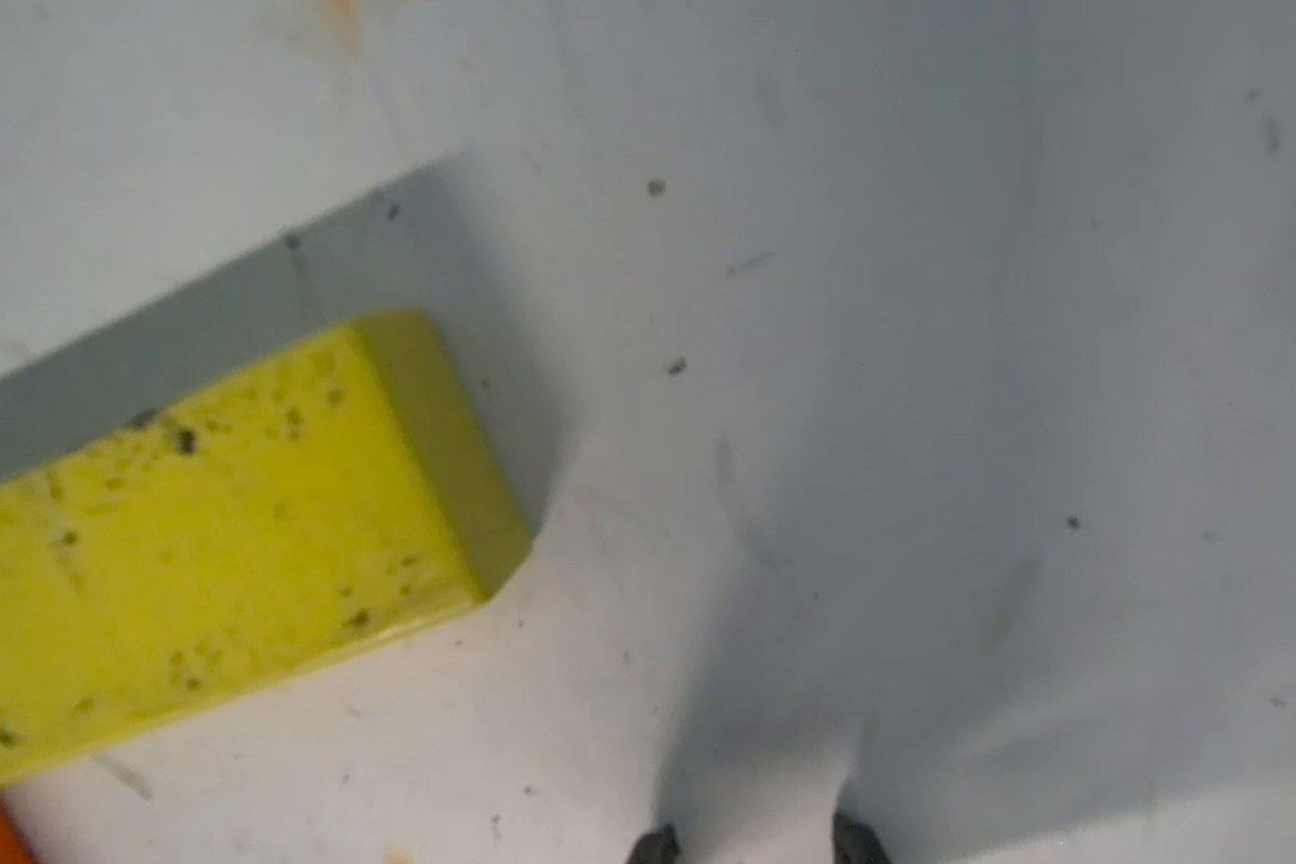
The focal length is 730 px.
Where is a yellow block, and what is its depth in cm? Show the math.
Location: (288, 520)
Edge pixels: (64, 457), (181, 713)
Size in pixels = sqrt((181 - 64)^2 + (713 - 457)^2) = 281 px
Physical size: about 2.9 cm
Depth = focal length * physical size / size in pixels = 730 * 2.9 / 281 = 7.5 cm
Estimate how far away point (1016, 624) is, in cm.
8.6
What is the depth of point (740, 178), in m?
0.076
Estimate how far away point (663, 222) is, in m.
0.078
